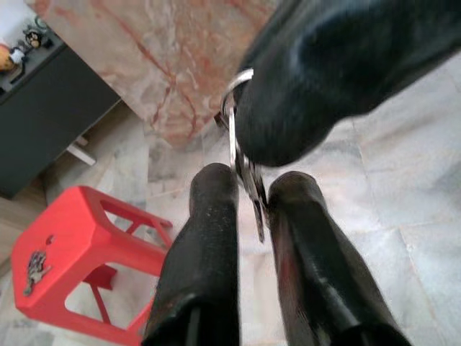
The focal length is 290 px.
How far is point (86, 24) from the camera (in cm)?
70.5
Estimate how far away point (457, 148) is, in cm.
82.1
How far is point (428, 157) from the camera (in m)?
0.84
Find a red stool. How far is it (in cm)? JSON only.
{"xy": [75, 234], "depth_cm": 69.7}
